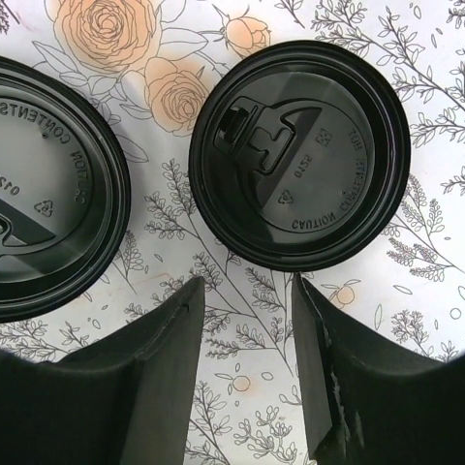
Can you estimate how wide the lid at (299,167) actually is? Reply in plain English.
Close to 9.2cm.
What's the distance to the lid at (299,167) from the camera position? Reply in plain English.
16.8cm or so.
